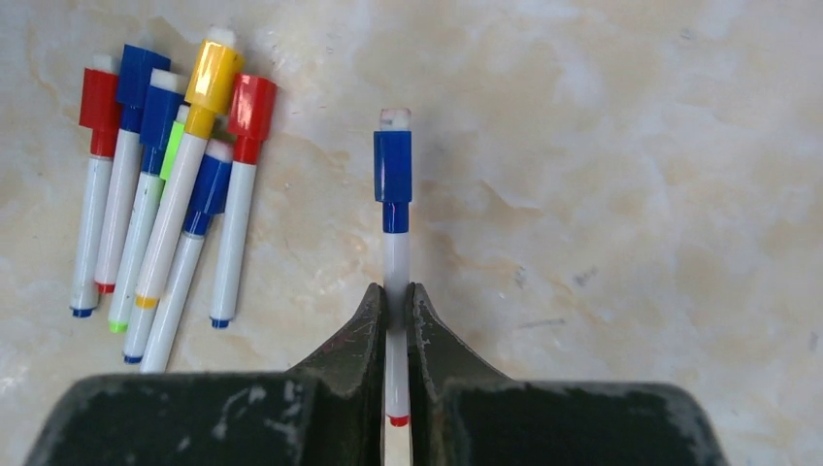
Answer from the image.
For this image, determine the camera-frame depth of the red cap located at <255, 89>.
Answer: I'd say 159 mm.
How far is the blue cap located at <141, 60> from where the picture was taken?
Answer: 163 mm or so.
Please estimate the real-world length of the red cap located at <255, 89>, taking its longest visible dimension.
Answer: It's about 33 mm long.
